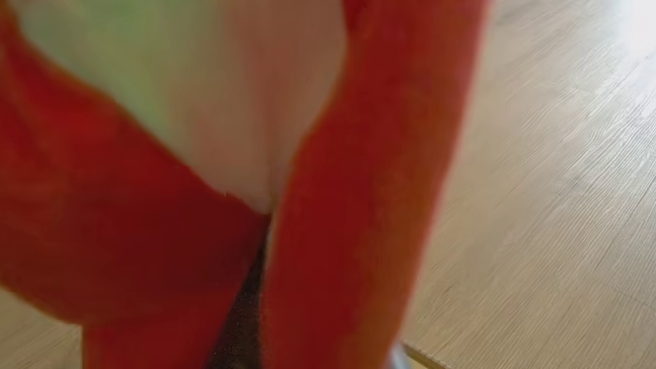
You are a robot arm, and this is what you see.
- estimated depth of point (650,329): 0.69 m
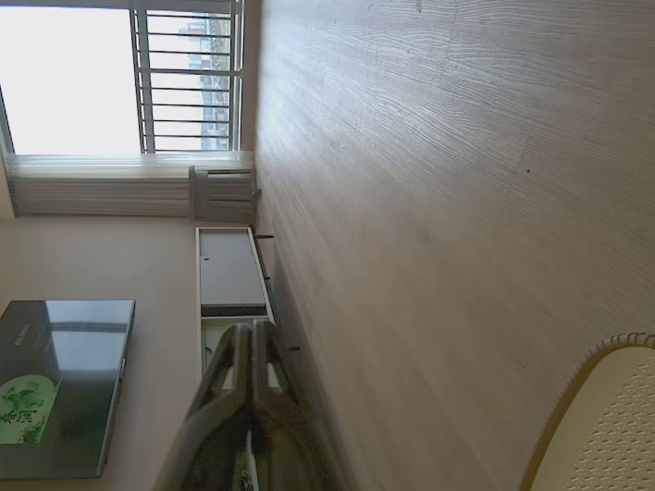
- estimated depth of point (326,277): 1.82 m
